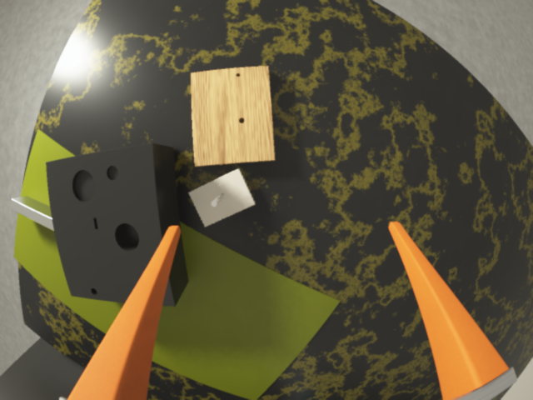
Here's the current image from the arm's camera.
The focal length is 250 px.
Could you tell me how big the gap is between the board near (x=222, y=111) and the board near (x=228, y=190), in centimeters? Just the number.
0.7
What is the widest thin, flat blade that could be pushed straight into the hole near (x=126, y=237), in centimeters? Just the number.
3.2
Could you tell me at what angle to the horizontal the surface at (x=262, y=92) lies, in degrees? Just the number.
0
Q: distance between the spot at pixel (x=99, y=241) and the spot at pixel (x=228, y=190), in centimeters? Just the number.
16.8
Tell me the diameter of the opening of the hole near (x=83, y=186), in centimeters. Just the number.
3.7
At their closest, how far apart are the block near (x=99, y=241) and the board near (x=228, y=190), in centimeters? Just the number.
1.8
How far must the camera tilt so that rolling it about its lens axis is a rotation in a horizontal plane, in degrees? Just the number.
8
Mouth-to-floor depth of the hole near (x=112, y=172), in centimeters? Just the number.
0.4
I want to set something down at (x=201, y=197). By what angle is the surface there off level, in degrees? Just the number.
0
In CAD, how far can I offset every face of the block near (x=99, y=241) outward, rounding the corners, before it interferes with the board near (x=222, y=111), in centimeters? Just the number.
3.0
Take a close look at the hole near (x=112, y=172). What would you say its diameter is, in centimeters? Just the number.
1.5
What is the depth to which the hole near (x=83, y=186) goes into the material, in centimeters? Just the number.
0.6
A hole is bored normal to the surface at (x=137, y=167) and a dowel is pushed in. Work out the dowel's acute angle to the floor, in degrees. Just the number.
90
